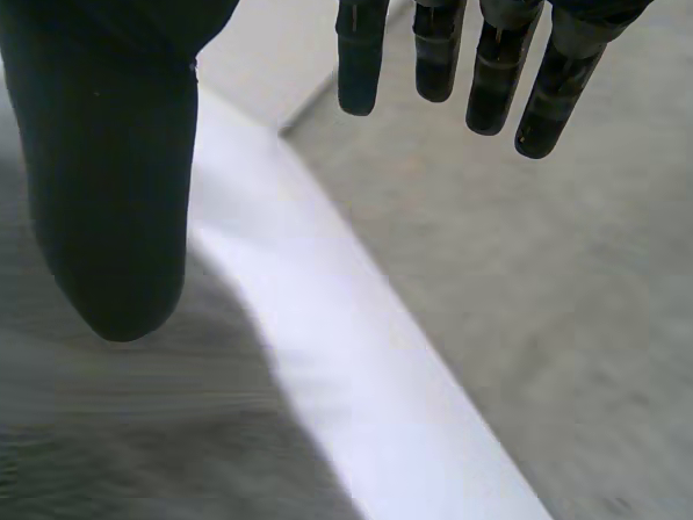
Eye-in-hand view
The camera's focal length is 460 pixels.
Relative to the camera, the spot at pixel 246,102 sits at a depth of 79.1 cm.
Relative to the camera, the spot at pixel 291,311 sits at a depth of 42.0 cm.
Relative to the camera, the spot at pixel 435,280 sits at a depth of 67.7 cm.
